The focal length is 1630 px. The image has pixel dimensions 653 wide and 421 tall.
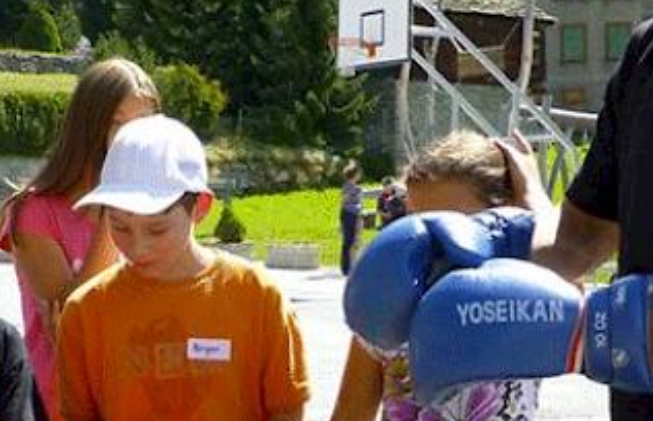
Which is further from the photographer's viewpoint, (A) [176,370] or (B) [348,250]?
(B) [348,250]

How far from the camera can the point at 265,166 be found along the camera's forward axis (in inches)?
1521

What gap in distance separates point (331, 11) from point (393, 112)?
357 centimetres

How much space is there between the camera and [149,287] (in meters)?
3.52

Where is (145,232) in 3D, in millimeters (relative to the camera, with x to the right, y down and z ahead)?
(-387, 46, 3472)

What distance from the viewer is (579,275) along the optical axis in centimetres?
293

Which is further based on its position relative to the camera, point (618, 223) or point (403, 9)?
point (403, 9)

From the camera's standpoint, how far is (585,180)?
299cm

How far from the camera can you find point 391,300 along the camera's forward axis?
2.41 metres

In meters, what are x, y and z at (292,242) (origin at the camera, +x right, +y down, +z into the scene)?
(-0.58, 0.55, 27.92)

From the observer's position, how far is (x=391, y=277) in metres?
2.42

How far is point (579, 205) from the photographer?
9.88ft

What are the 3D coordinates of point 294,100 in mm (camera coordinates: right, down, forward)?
(-806, -2778, 40961)

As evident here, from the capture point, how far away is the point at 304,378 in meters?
3.55

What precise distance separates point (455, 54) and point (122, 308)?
4306cm

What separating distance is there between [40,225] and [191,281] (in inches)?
35.9

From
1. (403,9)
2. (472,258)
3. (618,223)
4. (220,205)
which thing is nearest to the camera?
(472,258)

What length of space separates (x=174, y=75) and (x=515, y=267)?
35.8 metres

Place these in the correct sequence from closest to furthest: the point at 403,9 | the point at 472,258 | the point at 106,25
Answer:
the point at 472,258 < the point at 403,9 < the point at 106,25

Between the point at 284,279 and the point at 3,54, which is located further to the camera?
the point at 3,54

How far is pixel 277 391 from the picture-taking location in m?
3.52

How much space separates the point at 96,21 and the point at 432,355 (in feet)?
189

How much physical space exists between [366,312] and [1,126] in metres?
32.5
